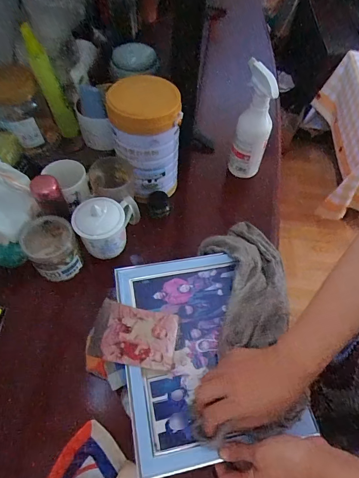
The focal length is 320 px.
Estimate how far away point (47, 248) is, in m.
0.521
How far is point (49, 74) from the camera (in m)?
0.568
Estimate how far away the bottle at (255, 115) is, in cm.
65.3
